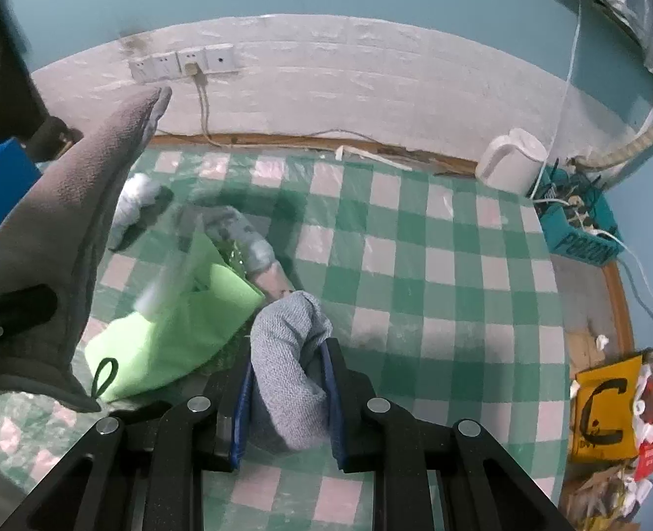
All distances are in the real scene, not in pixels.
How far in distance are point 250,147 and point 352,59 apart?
0.416 meters

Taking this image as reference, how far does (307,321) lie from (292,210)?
0.644ft

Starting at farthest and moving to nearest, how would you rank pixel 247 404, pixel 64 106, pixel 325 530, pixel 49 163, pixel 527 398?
pixel 64 106 > pixel 49 163 > pixel 527 398 > pixel 325 530 > pixel 247 404

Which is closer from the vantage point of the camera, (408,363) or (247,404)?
(247,404)

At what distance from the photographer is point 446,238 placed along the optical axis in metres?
0.287

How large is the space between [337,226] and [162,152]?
219 millimetres

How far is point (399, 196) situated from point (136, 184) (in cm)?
26.3

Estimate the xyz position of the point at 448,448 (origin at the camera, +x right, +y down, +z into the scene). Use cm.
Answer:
(3.3, 4.6, 6.4)

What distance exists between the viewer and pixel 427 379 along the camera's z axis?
0.226 metres

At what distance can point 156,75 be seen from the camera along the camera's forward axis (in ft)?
2.163

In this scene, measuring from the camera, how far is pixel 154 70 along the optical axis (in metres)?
0.643

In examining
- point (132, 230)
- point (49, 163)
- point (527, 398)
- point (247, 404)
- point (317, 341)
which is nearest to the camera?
point (247, 404)

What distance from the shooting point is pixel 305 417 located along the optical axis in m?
0.082

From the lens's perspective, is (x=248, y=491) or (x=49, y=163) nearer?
(x=248, y=491)

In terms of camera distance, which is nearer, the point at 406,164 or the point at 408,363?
the point at 408,363

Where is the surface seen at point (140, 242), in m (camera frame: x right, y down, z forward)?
(-0.184, -0.024, 0.262)

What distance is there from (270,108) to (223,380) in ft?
2.801

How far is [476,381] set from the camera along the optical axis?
0.221 m

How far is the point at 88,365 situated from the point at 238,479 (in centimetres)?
16.4

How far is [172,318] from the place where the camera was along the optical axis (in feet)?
0.723

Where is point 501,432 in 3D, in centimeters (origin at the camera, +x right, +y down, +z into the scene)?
(15.2, 13.6, 19.7)

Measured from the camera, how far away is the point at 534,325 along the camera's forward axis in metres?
0.237

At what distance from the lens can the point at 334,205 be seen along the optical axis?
0.293 metres
